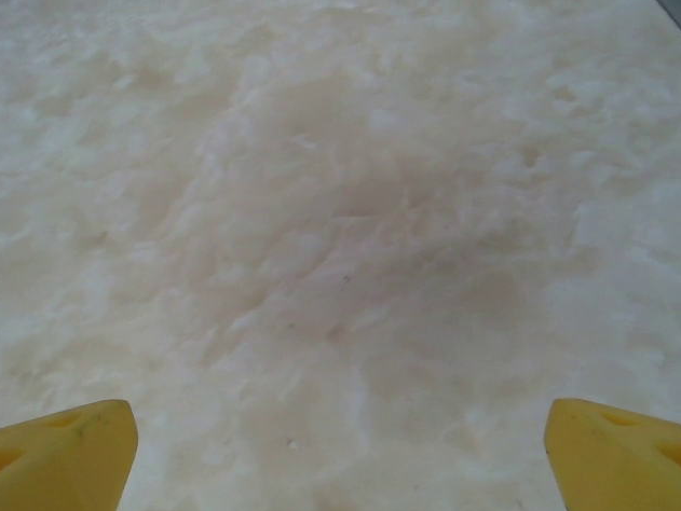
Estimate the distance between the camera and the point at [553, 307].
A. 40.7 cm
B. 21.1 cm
B. 21.1 cm
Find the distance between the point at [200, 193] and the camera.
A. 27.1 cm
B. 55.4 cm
A. 27.1 cm
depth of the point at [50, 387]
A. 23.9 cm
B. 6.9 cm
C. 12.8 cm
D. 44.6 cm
A. 23.9 cm
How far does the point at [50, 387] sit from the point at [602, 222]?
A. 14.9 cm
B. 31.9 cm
B. 31.9 cm
